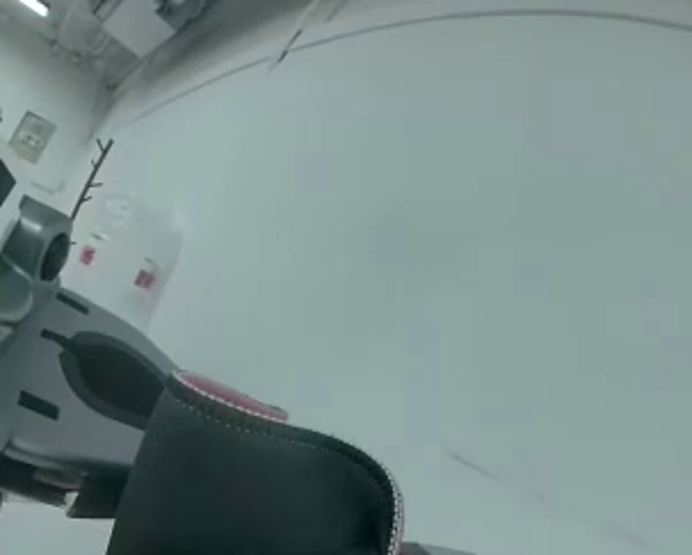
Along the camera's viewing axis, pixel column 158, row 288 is 1.115 metres out.
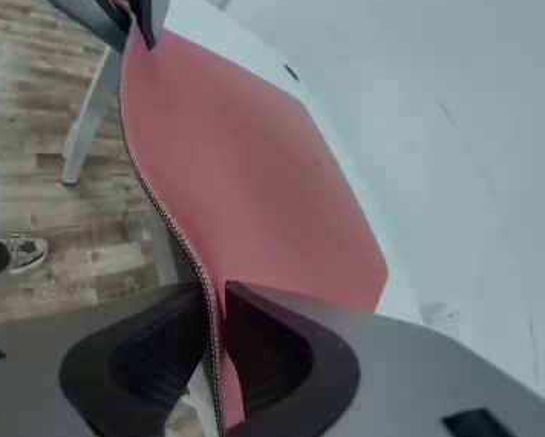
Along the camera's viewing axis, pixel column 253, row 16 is 0.799 metres out.
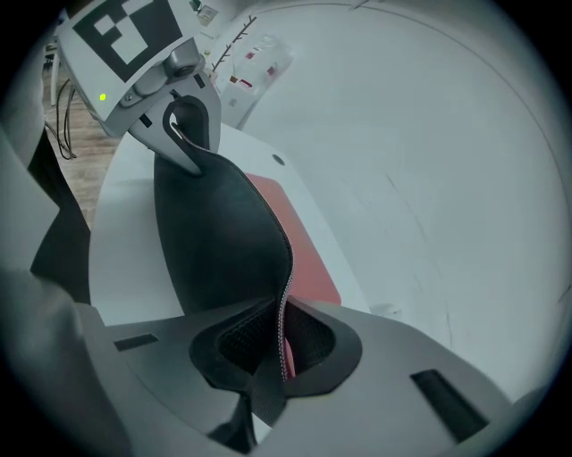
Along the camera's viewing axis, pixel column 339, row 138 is 0.546 metres out.
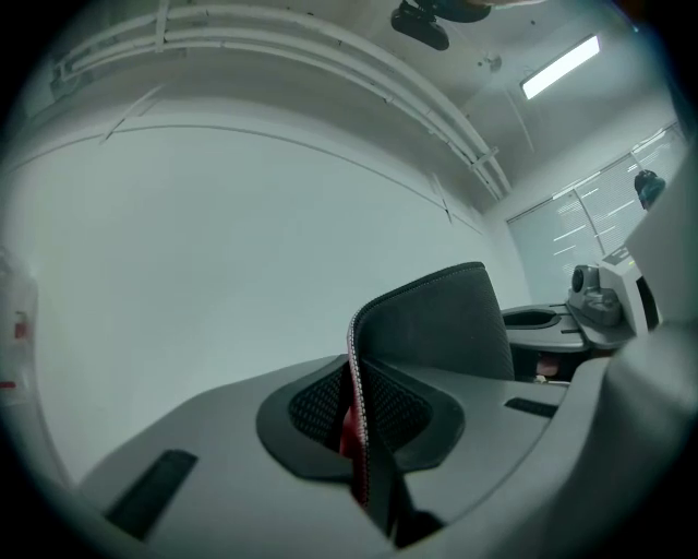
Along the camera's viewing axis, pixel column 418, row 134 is 1.307 metres out.
